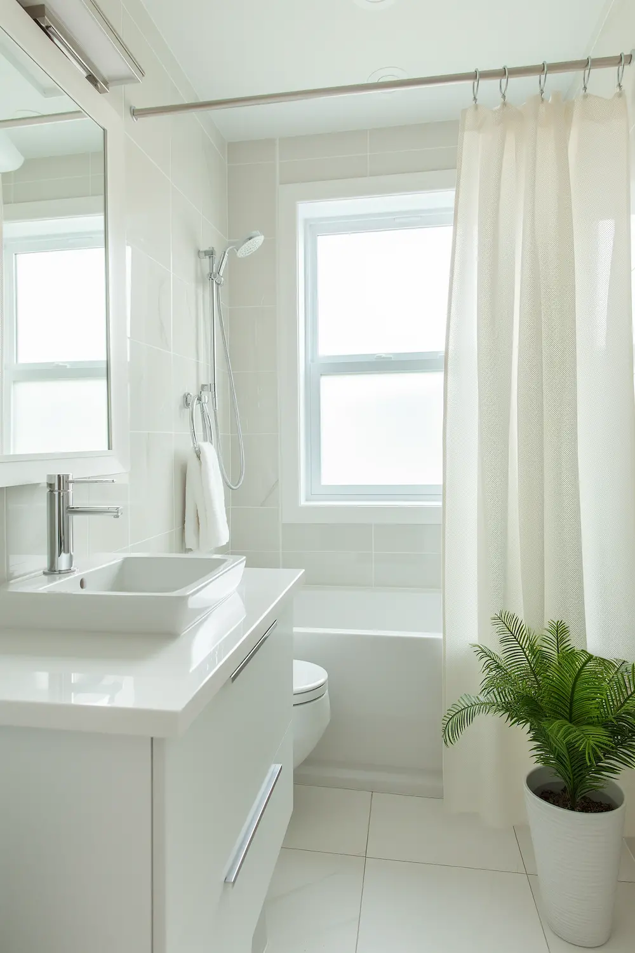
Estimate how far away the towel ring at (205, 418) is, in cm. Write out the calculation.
Endpoints: (193, 394), (197, 456)
Real span ≈ 23.7 cm
Apparent span = √((197 − 193)² + (456 − 394)²) = 62 px
Focal length ≈ 610 px
Distance from the camera = focal length × real span / apparent span = 610 × 23.7 / 62 = 233.2 cm
